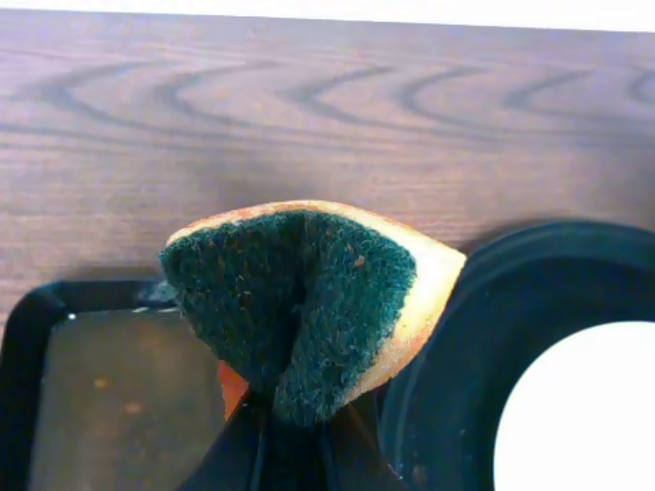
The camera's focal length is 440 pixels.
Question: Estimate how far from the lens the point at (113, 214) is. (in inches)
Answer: Around 11.3 in

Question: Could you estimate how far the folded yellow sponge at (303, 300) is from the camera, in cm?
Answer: Around 8.5 cm

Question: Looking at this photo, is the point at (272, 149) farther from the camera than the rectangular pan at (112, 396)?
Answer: Yes

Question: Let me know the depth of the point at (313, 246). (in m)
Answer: Around 0.085 m

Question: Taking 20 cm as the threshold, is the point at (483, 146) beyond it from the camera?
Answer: Yes

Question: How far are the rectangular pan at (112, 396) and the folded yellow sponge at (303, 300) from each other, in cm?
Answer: Around 20.5 cm

